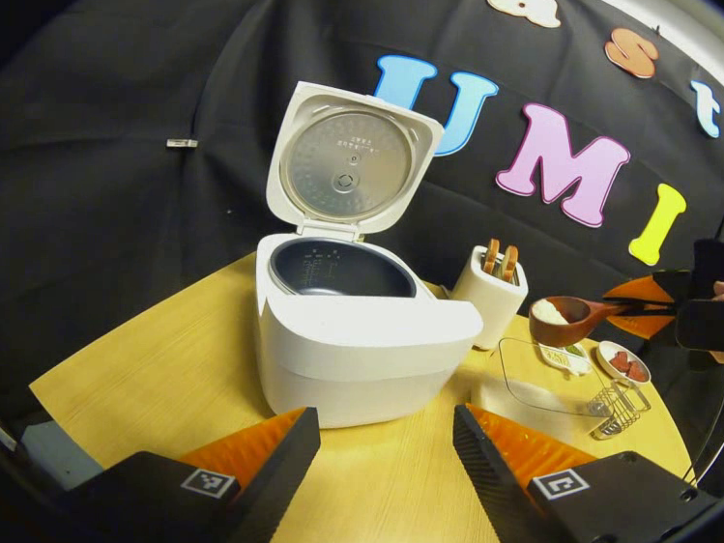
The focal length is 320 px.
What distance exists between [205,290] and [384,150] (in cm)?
41.6

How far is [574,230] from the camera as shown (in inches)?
27.50

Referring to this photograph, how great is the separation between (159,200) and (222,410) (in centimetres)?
76.0

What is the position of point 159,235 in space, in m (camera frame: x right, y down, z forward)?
(-0.635, -0.127, 0.808)

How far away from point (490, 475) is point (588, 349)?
821 millimetres

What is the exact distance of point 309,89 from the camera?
1.077ft

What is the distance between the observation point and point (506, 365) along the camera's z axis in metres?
0.53

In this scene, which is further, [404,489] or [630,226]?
[630,226]

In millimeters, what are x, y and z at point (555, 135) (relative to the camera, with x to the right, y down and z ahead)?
(494, -404, 613)

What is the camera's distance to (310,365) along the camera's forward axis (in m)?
0.24

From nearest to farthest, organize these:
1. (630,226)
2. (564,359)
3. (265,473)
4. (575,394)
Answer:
(265,473), (575,394), (564,359), (630,226)

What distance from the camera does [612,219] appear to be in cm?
65.0

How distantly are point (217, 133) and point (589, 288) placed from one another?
1.23 metres

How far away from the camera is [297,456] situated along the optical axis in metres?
0.11

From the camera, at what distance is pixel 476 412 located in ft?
0.44

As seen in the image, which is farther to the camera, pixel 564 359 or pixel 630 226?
pixel 630 226

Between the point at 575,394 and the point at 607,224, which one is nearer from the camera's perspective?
the point at 575,394

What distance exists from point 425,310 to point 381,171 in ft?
0.89

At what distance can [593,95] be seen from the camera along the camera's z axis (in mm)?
522

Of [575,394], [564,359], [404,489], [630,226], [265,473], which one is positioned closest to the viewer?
[265,473]

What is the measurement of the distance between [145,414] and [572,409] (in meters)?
0.67

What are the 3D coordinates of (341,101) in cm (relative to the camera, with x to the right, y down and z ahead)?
(-3.1, -25.8, 35.7)

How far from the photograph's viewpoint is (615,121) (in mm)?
530
